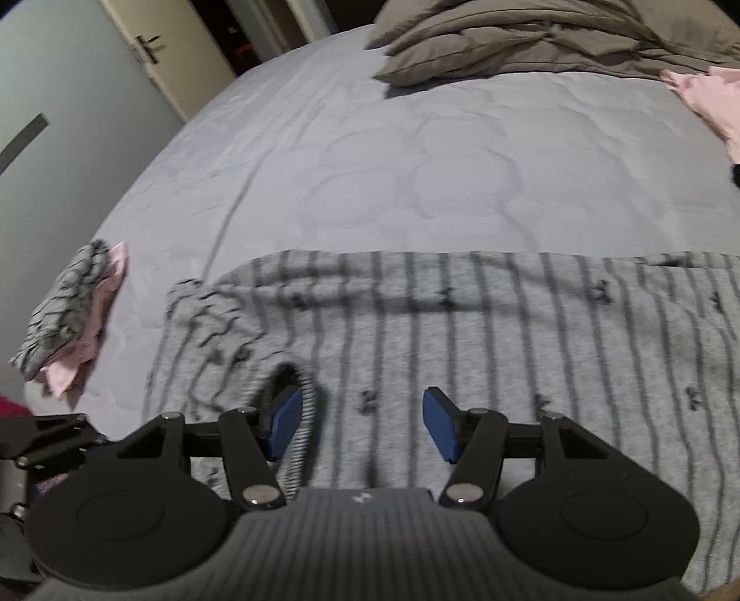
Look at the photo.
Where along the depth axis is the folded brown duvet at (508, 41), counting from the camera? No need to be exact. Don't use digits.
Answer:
Forty-two centimetres
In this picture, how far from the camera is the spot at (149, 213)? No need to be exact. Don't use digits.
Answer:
Sixty-one centimetres
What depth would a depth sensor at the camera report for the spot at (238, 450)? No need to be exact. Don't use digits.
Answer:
Seven centimetres
